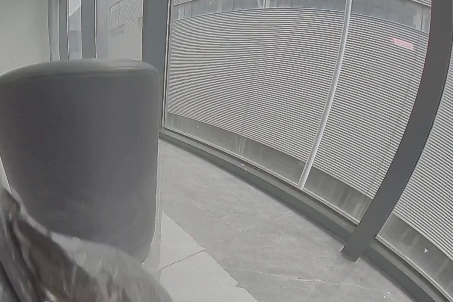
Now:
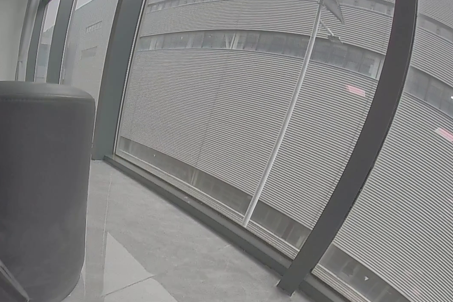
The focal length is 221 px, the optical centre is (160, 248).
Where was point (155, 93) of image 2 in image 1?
[197, 62]
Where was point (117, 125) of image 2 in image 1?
[163, 97]
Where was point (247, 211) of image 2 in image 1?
[301, 179]
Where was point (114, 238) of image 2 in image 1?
[176, 209]
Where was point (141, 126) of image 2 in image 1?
[182, 98]
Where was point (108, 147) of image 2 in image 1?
[159, 121]
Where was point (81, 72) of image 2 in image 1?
[115, 51]
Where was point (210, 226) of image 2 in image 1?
[269, 192]
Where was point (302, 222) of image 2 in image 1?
[359, 190]
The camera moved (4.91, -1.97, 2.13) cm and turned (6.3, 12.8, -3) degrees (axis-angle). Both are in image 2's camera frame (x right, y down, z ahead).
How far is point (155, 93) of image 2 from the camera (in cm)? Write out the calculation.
In image 1: (197, 62)
Lens distortion: too large to triangulate
Depth by eye ~ 111.6 cm
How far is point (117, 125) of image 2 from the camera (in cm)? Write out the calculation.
In image 1: (163, 97)
Lens distortion: too large to triangulate
Depth by eye ~ 143.2 cm
